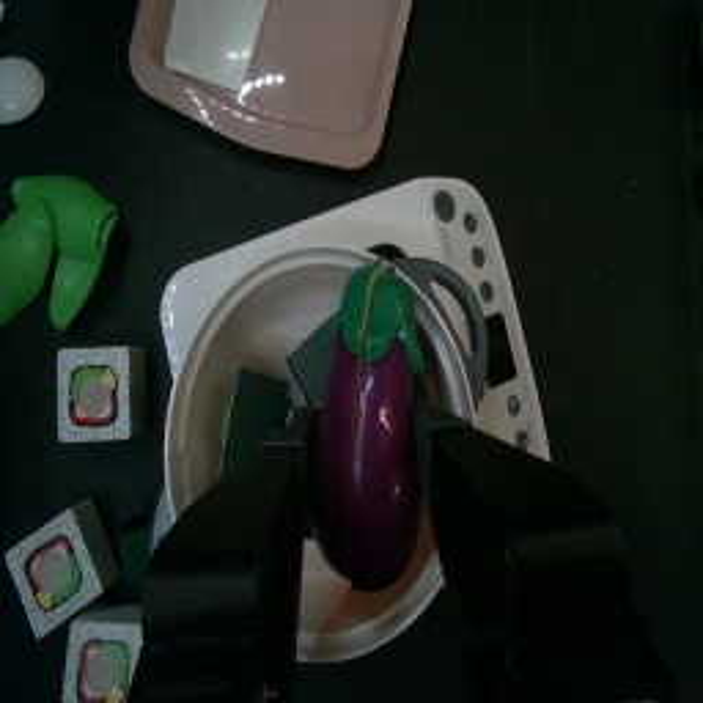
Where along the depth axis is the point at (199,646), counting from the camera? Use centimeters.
7 centimeters
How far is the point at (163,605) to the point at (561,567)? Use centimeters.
7 centimeters
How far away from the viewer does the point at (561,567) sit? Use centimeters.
7 centimeters
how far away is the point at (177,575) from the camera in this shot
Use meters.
0.07 meters
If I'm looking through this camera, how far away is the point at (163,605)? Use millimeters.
69 millimeters
